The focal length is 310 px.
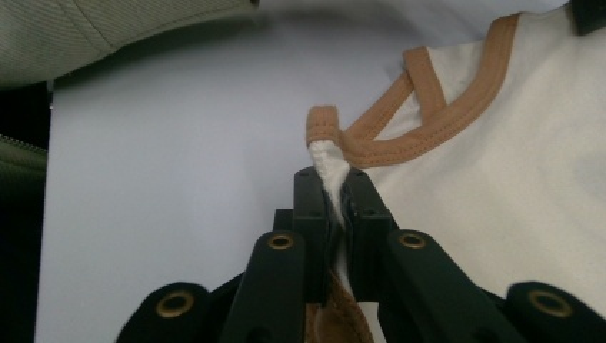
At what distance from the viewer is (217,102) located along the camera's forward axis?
6.28 inches

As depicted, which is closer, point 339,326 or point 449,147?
point 339,326

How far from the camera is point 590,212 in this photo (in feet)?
0.336

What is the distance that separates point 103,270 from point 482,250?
0.136 m

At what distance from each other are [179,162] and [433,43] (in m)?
0.152

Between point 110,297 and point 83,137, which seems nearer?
point 110,297

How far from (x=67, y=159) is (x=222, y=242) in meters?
0.089

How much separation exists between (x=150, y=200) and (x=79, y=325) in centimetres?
5.0

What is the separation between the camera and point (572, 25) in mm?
170

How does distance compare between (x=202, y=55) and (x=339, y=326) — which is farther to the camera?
(x=202, y=55)

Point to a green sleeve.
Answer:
(107, 27)

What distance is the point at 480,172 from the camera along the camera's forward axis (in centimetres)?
12.4

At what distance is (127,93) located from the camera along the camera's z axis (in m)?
0.166

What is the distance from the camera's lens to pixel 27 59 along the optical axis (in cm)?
15.7

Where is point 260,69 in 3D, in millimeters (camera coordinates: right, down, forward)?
(-23, -56, 170)

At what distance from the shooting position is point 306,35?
0.597 ft

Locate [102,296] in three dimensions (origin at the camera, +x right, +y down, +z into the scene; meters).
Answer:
(-0.074, 0.047, 0.114)

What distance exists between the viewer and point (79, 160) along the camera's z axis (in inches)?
5.72
